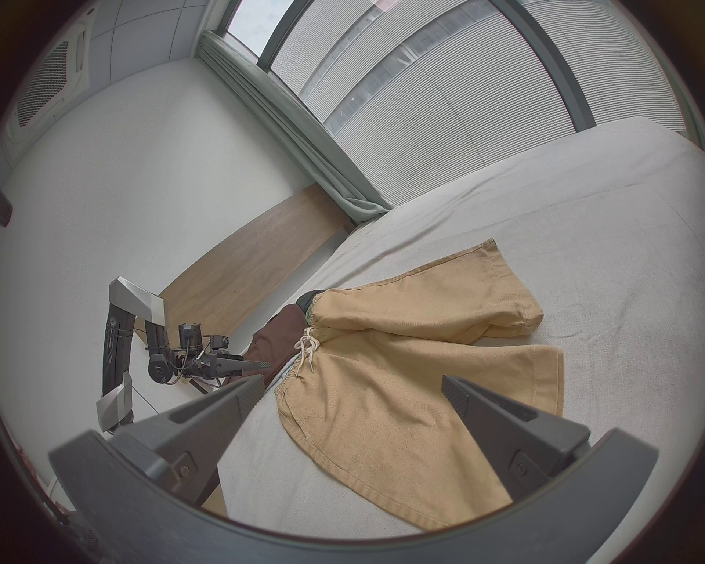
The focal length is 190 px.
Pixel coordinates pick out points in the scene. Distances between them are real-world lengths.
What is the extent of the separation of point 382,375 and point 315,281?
0.718 metres

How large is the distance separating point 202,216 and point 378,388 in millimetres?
1213

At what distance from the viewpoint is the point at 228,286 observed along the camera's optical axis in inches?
34.45

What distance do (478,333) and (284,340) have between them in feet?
1.563

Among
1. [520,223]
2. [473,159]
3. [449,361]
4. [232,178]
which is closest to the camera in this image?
[449,361]

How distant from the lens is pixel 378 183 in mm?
1195

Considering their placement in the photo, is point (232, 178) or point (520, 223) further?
point (232, 178)

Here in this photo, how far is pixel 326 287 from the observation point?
27.83 inches

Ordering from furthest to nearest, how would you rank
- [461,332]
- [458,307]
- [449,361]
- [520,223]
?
1. [520,223]
2. [458,307]
3. [461,332]
4. [449,361]

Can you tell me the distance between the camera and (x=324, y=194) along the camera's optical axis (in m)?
1.348

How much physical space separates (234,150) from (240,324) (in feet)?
3.808

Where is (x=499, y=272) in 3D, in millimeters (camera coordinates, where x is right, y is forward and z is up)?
(232, 252, 16)

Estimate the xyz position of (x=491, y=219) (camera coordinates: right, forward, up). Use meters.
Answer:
(0.331, 0.375, 0.151)

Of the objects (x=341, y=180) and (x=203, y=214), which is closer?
(x=203, y=214)

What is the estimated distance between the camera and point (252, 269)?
0.964 meters

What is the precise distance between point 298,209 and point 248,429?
1.208 meters

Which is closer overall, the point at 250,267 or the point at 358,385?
the point at 358,385

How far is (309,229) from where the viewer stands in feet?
4.050

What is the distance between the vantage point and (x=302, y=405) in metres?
0.303

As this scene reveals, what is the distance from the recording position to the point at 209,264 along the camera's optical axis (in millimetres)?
837

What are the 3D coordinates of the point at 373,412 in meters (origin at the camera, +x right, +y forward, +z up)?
(0.029, 0.216, -0.168)

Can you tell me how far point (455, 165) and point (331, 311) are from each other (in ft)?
3.530

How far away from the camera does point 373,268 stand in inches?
23.72
